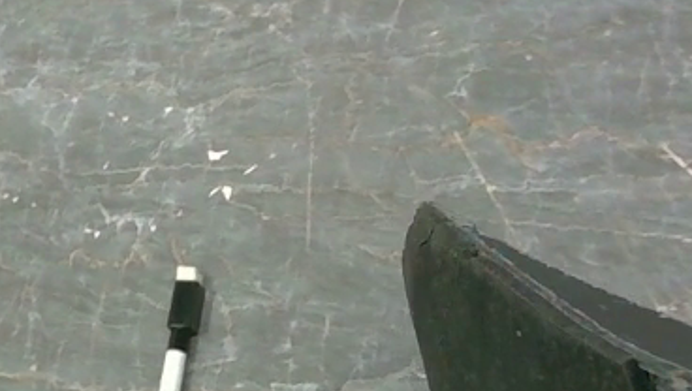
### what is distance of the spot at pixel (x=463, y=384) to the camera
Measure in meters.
0.126 meters

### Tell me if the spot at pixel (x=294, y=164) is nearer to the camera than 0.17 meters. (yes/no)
no

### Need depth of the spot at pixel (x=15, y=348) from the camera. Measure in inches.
15.1 inches

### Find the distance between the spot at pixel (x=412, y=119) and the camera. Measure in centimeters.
42.3 centimeters

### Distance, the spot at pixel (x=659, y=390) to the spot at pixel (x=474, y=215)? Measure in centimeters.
31.2 centimeters

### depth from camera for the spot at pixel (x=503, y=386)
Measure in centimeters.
11.3 centimeters

